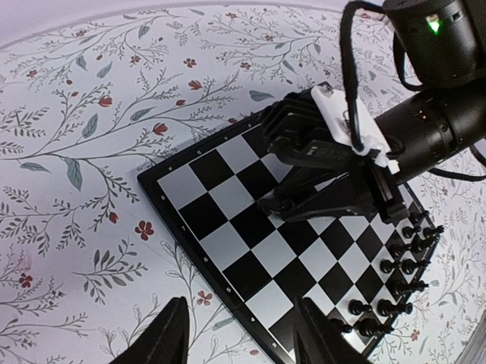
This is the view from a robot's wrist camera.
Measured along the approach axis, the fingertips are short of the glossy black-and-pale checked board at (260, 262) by 10 cm.
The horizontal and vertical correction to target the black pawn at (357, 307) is 11 cm right and 12 cm down.
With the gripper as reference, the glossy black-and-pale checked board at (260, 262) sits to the right.
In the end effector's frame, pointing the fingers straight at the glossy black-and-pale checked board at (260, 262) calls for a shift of 2 cm right and 7 cm down.
